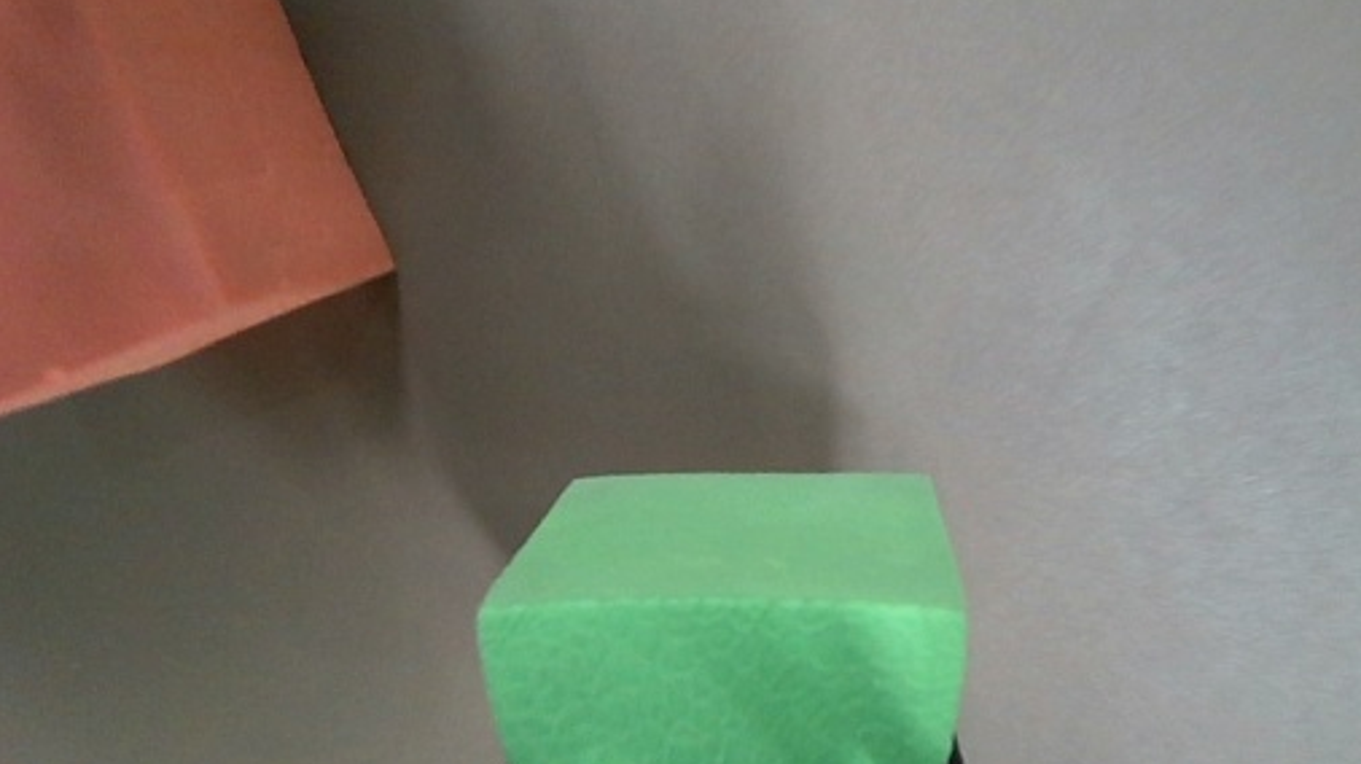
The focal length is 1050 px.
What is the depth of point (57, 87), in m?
0.151
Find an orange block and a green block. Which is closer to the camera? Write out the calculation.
Orange block: pixel (151, 195), depth ≈ 15.4 cm
Green block: pixel (727, 652), depth ≈ 12.3 cm
Compare the depths: 12.3 < 15.4
Closer: green block
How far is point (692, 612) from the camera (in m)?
0.122
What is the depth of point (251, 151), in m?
0.178
